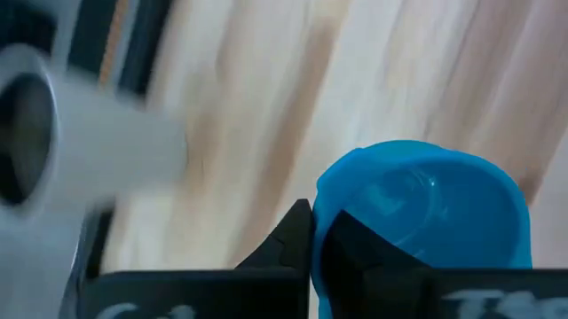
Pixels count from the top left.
How much further from the camera does point (173, 12) appear to be than point (11, 158)?
A. 0.05 m
B. 0.09 m
Answer:
B
What's the depth to point (243, 124)?
A. 0.58 m
B. 0.29 m
C. 0.15 m
D. 0.08 m
Answer:
B
How much distance separates the camera from point (275, 245)?
A. 0.04 m
B. 0.07 m
Answer:
B
How much distance separates the camera from point (58, 276)?
A. 0.78 m
B. 0.41 m
Answer:
B
What's the length of the vector from point (243, 124) to point (433, 28)?
A. 0.19 m
B. 0.09 m
Answer:
A
What is the true 3D distance from point (58, 276) to point (112, 103)?
A. 0.32 m
B. 0.18 m
Answer:
A
quick q: point (433, 28) under 0.1 m from the cam?
A. No
B. Yes
Answer:
A
